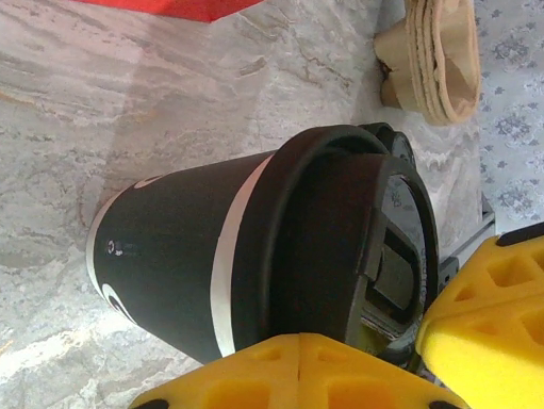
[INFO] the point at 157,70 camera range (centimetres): 19.8
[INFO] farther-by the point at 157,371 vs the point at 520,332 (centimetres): 10.4
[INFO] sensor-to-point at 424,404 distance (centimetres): 6.0
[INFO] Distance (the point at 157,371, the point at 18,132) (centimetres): 12.1
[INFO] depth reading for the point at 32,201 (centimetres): 16.0
